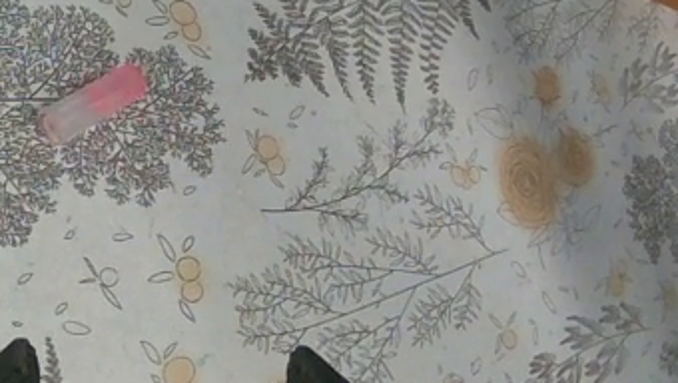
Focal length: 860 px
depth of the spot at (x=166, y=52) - 311 mm
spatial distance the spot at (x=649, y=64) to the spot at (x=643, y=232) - 100 mm
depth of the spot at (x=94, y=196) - 281 mm
